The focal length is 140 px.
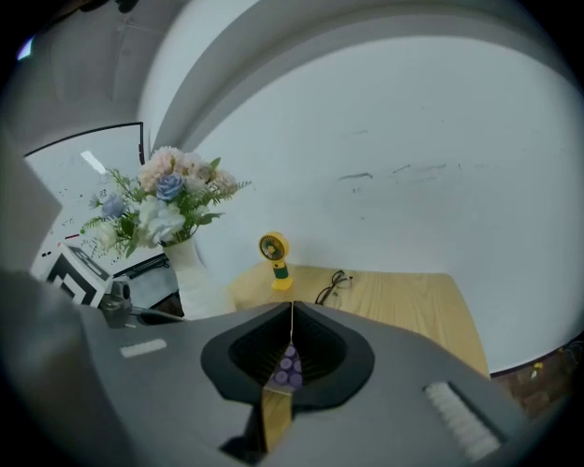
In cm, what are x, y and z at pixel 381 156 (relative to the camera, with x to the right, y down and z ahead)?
(18.5, -15.8, 24.2)

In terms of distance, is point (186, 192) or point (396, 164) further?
point (396, 164)

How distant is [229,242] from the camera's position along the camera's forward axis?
0.605 metres

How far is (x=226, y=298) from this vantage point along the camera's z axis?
9.29 inches

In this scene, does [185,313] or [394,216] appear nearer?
[185,313]

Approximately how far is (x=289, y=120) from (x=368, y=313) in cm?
46.9

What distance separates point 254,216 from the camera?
478mm

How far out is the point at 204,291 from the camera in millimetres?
206

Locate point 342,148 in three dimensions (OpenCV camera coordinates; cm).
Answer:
(11.1, -18.9, 27.6)

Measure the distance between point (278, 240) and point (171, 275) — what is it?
0.950 meters

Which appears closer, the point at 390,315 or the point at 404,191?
the point at 390,315

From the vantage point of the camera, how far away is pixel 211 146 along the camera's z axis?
1.601ft

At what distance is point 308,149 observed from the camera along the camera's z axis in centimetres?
31.4

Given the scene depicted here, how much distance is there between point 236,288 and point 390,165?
513 millimetres

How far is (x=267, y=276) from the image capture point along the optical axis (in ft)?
1.385

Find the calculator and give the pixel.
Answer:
[287,367]

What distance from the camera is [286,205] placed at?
1.304 ft

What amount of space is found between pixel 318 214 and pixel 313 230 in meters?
0.048
